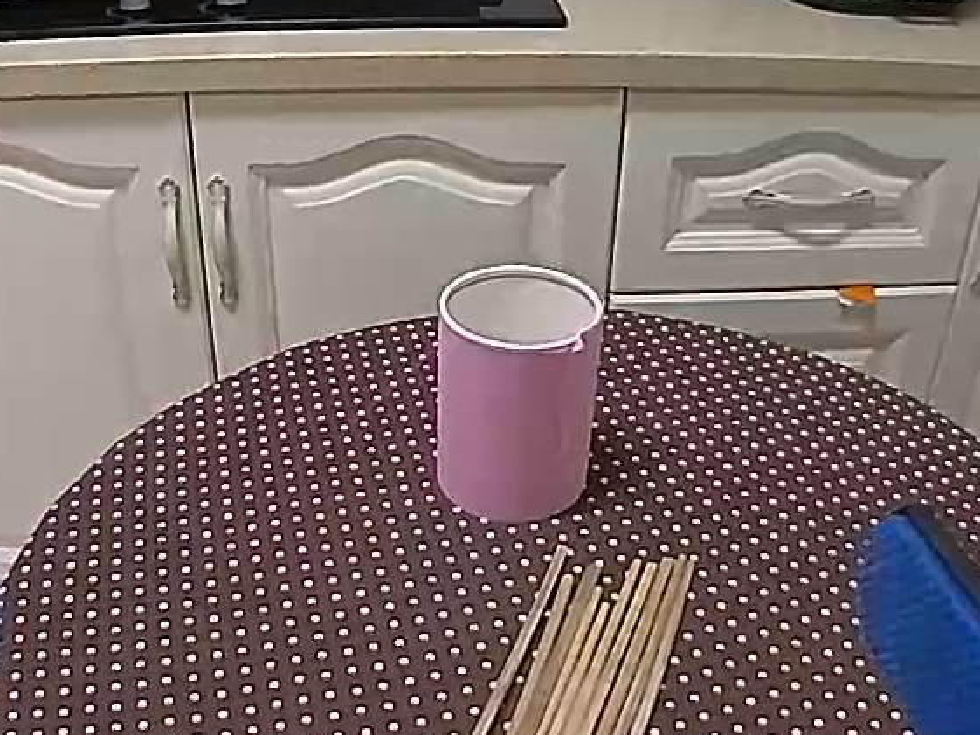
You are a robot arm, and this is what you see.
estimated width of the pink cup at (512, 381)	0.076 m
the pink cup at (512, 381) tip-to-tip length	0.132 m
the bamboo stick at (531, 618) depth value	0.468 m
